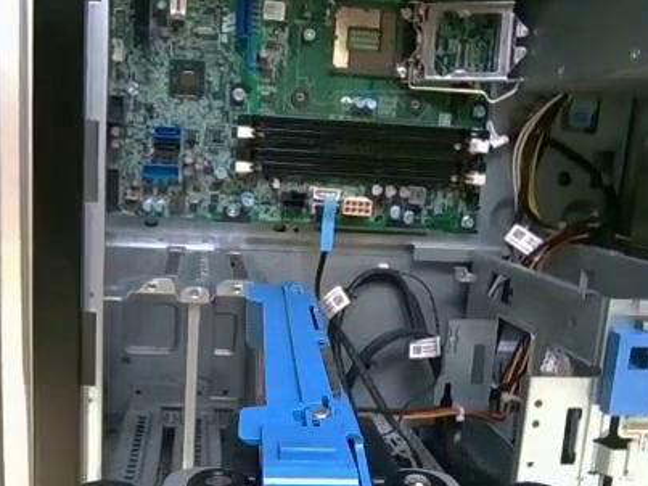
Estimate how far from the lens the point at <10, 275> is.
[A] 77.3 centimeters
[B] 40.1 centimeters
[B]

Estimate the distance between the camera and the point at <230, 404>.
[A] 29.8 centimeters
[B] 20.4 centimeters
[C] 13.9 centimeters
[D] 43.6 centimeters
[D]

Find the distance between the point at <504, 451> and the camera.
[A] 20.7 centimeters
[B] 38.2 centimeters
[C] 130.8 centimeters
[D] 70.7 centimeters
[B]

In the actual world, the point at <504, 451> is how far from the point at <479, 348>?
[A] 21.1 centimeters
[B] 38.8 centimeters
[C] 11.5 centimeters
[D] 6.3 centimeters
[D]

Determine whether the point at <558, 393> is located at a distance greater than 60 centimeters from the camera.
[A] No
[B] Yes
[A]

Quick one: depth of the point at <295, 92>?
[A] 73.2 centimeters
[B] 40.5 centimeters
[B]

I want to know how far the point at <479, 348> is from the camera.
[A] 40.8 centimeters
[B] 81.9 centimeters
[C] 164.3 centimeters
[A]

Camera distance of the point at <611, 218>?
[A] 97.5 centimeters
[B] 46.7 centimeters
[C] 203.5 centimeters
[B]

